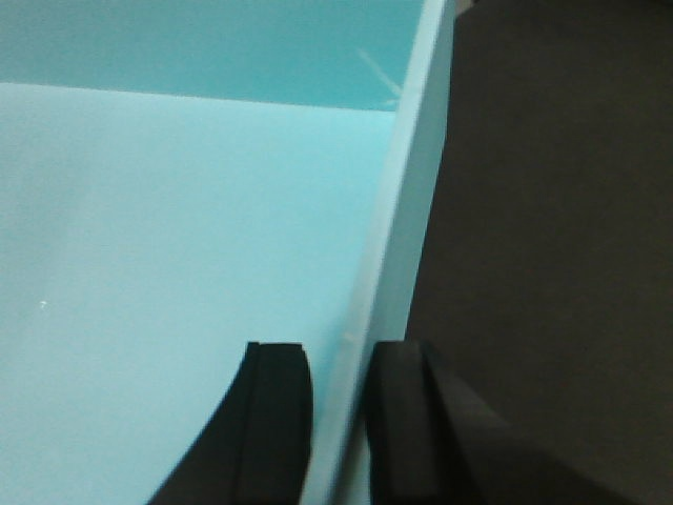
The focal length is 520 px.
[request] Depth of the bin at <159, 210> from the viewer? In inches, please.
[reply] The depth is 8.7 inches.
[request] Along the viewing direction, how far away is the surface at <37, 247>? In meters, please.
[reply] The camera is 0.228 meters from the surface at <37, 247>.
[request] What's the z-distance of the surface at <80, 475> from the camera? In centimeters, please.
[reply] About 21.3 centimeters from the camera.
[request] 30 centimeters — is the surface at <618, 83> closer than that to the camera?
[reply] No.
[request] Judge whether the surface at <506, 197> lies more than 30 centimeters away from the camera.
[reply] Yes.
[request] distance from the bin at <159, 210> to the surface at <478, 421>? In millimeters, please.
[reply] Estimated: 174 millimeters.
